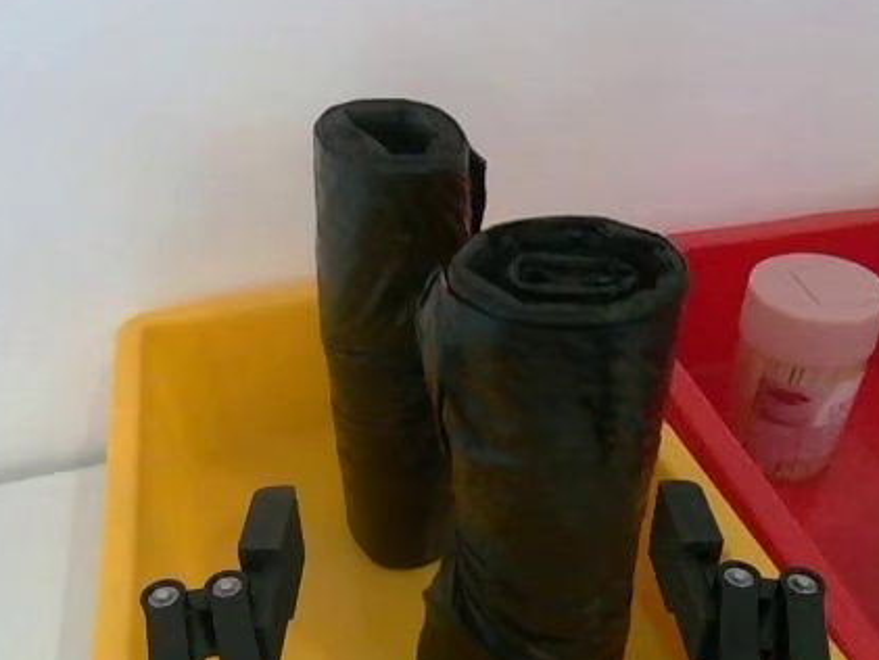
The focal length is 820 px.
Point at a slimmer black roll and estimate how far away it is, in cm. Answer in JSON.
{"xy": [397, 166], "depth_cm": 21.7}
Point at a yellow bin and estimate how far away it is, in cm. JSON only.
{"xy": [220, 402], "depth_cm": 36.4}
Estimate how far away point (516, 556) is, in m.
0.196
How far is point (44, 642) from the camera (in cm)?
30.2
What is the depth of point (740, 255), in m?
0.385
